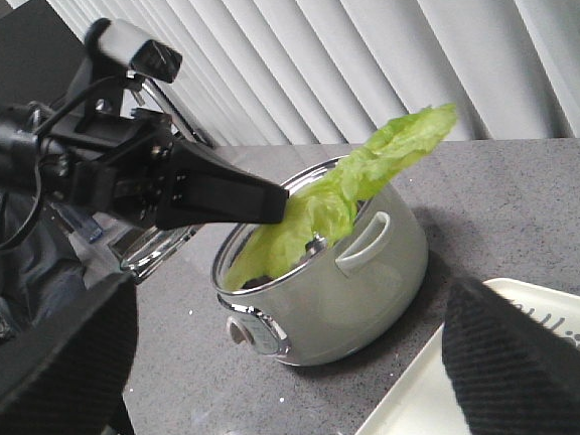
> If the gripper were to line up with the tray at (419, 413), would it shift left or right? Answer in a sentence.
The tray at (419, 413) is positioned to the gripper's right.
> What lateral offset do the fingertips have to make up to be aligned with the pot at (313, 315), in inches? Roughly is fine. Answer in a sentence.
Relative to the jaws, the side-to-side position of the pot at (313, 315) is 1 in to the right.
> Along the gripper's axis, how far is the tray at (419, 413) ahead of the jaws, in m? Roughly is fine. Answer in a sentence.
The tray at (419, 413) lies ahead of the gripper tips, along the gripper axis, by 0.24 m.
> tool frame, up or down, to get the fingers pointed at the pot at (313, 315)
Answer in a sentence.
To aim directly at the pot at (313, 315), the end effector must shift, in its own frame, down.
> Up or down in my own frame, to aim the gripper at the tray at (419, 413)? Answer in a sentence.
In the gripper's own frame, the vertical direction toward the tray at (419, 413) is down.
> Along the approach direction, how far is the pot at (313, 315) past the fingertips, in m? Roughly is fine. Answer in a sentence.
For the fingertips to be even with the pot at (313, 315), the arm must advance 0.32 m.
